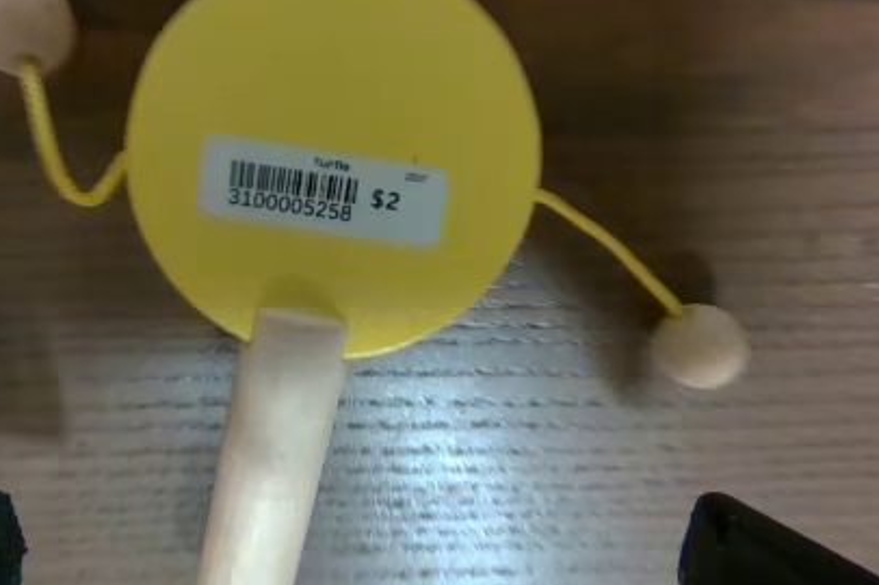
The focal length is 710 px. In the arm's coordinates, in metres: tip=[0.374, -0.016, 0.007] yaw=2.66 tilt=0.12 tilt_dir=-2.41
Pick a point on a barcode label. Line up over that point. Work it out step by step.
Barcode label: pixel (276, 185)
Spot straight below the gripper: (331, 457)
Offset right in the picture ≈ -0.008 m
Offset up in the picture ≈ 0.047 m
Picture right, in the arm's axes = (cos(yaw), sin(yaw)) = (cos(2.66), sin(2.66)) = (-0.886, 0.463)
Picture up, in the arm's axes = (-sin(yaw), cos(yaw)) = (-0.463, -0.886)
Move = offset right × picture right + offset up × picture up = -0.008 × (-0.886, 0.463) + 0.047 × (-0.463, -0.886) = (-0.015, -0.045) m
Target = tip + move = (0.374, -0.016) + (-0.015, -0.045) = (0.359, -0.061) m
Length of the move = √((-0.015)² + (-0.045)²) = 0.047 m
Lined up before the move (within 0.02 m)? 0.047 ≥ 0.02, so no
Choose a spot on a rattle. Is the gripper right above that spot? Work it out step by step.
Rattle: pixel (328, 161)
Spot straight below the gripper: (331, 457)
Offset right in the picture ≈ -0.001 m
Offset up in the picture ≈ 0.049 m
Picture right, in the arm's axes = (cos(yaw), sin(yaw)) = (cos(2.66), sin(2.66)) = (-0.886, 0.463)
Picture up, in the arm's axes = (-sin(yaw), cos(yaw)) = (-0.463, -0.886)
Move = offset right × picture right + offset up × picture up = -0.001 × (-0.886, 0.463) + 0.049 × (-0.463, -0.886) = (-0.022, -0.044) m
Target = tip + move = (0.374, -0.016) + (-0.022, -0.044) = (0.352, -0.060) m
Length of the move = √((-0.022)² + (-0.044)²) = 0.049 m
Lined up (within 0.02 m)? 0.049 ≥ 0.02, so no
